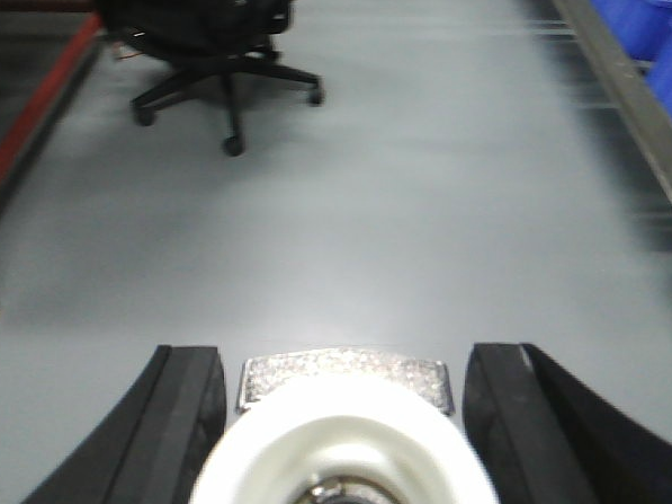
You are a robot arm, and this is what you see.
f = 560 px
- The point at (x=108, y=68) or the point at (x=383, y=219), which one's closer?
- The point at (x=383, y=219).
- The point at (x=565, y=98) or the point at (x=603, y=65), which one's closer?
- The point at (x=603, y=65).
- how far away is the point at (x=194, y=218) from the camera in this shot
- 1.53m.
- From the camera, how far is the point at (x=194, y=237)?
- 1.48m.
- How far apart, point to point, are the point at (x=603, y=65) and the point at (x=194, y=237)?
- 1.19m.
